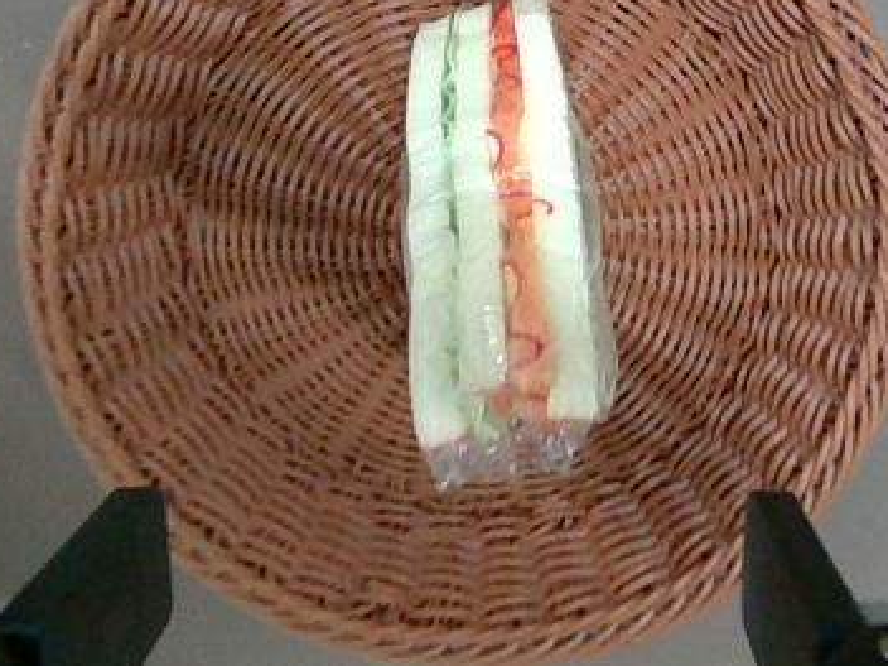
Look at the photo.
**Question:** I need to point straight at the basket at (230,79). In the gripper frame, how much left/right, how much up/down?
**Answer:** 9.6 cm left / 6.1 cm up

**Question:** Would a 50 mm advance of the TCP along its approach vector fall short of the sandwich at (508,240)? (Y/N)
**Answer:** Y

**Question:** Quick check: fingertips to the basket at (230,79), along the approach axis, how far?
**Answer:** 19.8 cm

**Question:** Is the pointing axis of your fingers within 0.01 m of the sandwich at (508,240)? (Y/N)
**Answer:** N

